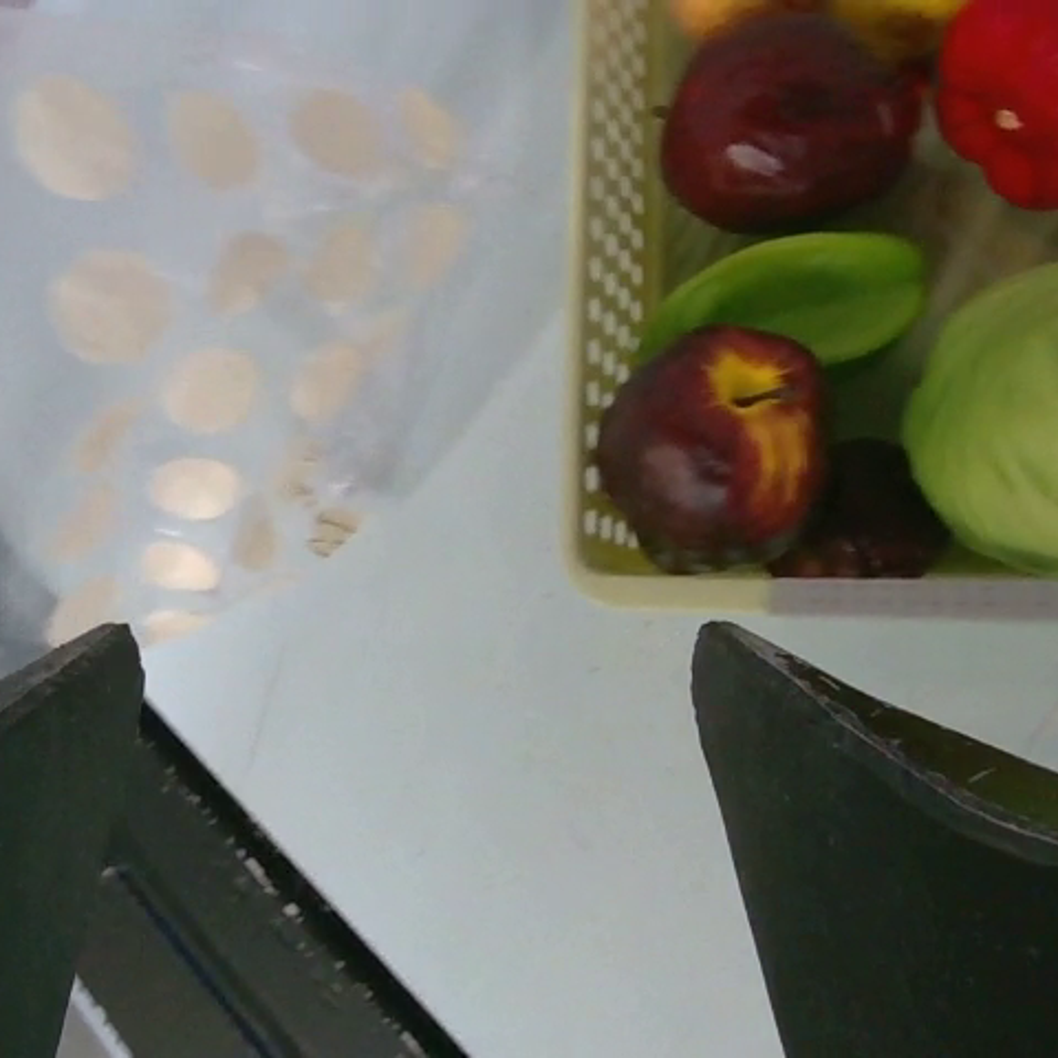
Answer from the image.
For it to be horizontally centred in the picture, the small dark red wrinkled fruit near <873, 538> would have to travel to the left.
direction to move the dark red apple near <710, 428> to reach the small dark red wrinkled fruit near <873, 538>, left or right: right
